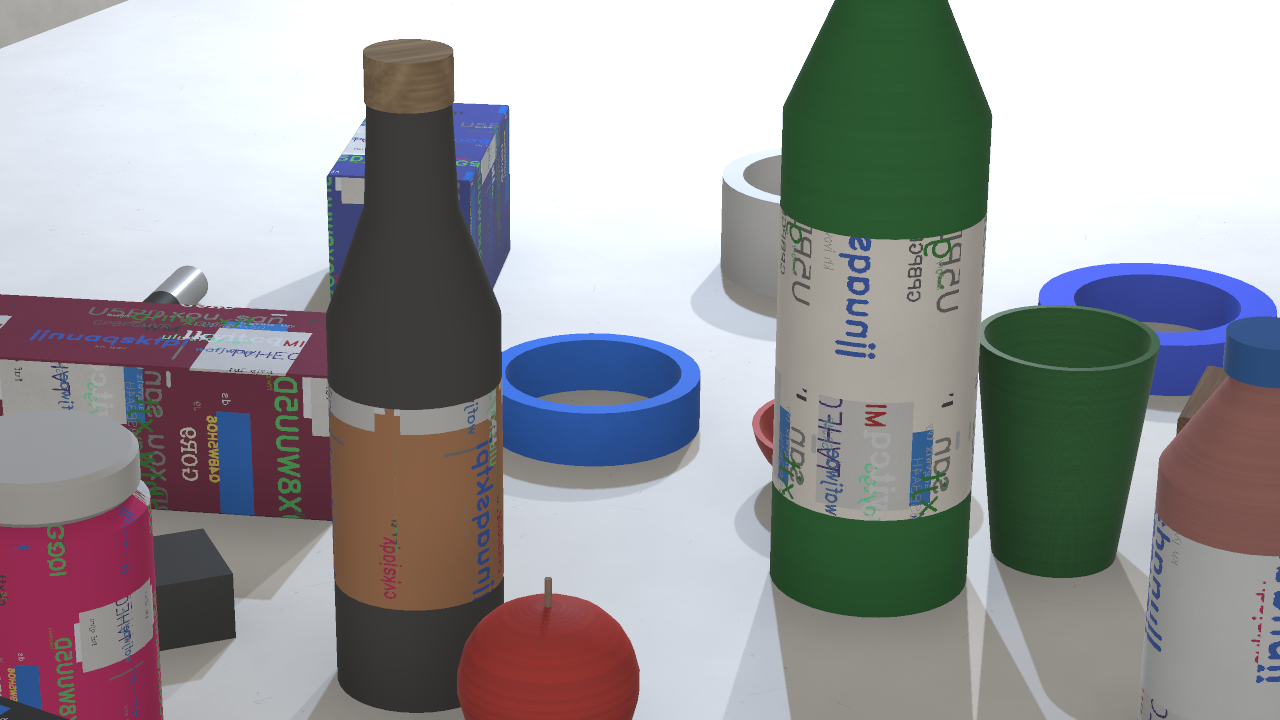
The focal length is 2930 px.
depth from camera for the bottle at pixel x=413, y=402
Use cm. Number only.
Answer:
98.1
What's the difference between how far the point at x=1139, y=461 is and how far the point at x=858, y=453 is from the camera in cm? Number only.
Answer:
16.2
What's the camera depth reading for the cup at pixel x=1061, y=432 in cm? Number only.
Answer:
109.9
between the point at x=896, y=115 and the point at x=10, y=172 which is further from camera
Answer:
point at x=10, y=172
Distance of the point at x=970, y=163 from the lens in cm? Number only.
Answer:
104.3
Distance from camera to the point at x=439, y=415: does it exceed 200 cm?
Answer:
No.
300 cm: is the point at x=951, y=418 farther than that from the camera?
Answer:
No.
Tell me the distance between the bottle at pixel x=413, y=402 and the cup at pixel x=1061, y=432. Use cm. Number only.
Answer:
26.3
